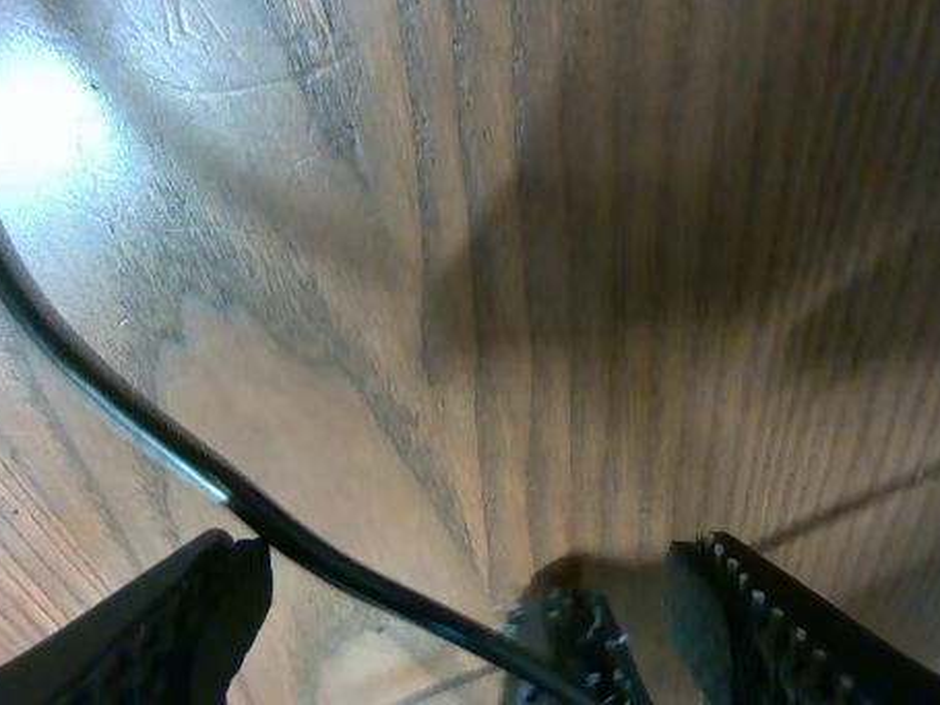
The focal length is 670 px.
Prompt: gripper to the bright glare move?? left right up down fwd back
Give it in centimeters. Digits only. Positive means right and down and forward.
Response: -6.3, -5.9, +3.2

